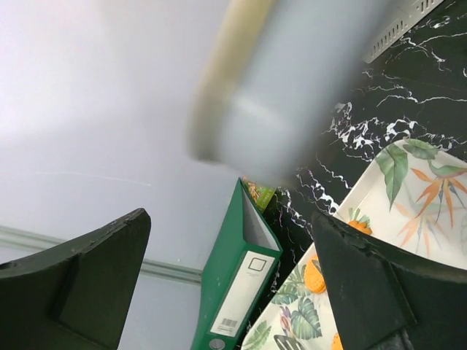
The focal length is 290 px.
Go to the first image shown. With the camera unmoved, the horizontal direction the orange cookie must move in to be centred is left.
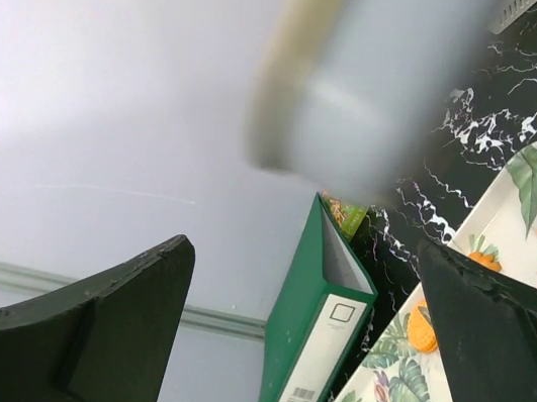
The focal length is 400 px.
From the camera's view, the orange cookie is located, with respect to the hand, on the right.
